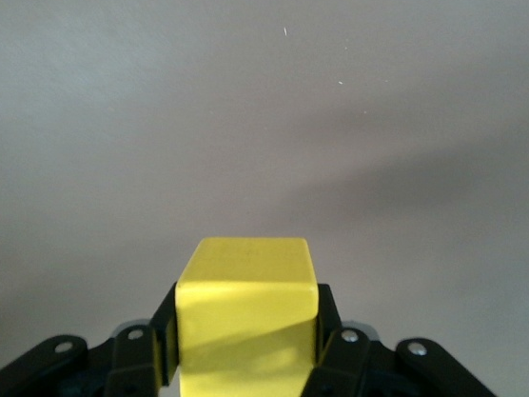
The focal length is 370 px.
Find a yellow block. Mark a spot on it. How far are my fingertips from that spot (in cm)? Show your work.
Where the fingertips would meet: at (254, 304), depth ≈ 16.4 cm
Yellow block: at (247, 291), depth ≈ 13.2 cm
Ahead = object depth − fingertip depth = 13.2 − 16.4 = -3.2 cm
Right of the fingertips ≈ 0.0 cm
Down from the fingertips ≈ -1.6 cm
Distance = √(ahead² + right² + down²) = √((-3.2)² + 0.0² + (-1.6)²) = 3.6 cm
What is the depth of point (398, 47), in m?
0.334
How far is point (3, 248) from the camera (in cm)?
36.9
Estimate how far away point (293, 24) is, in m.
0.326
